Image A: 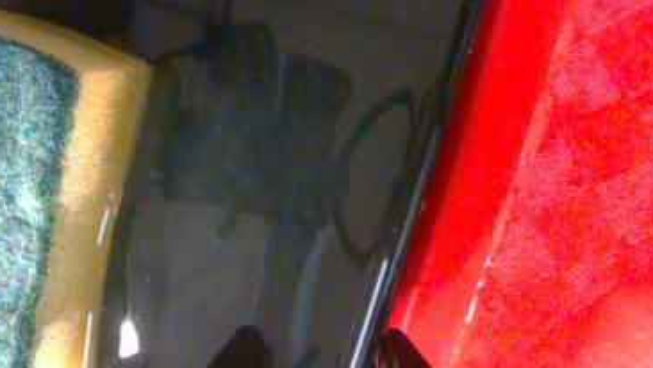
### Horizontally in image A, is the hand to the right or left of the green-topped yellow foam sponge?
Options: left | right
right

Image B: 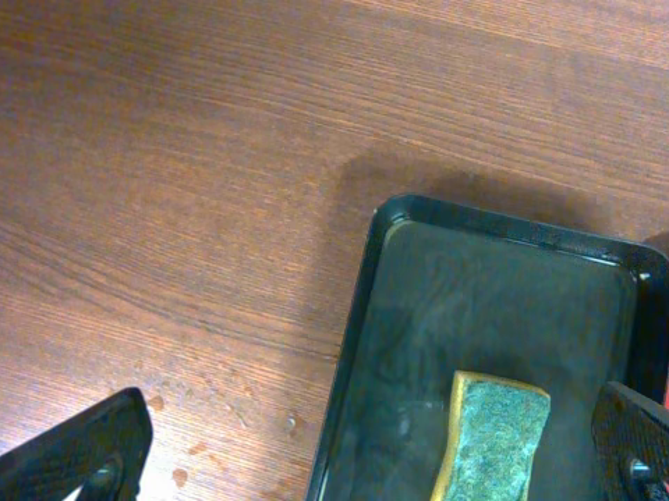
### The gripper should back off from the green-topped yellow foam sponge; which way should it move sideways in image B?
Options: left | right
left

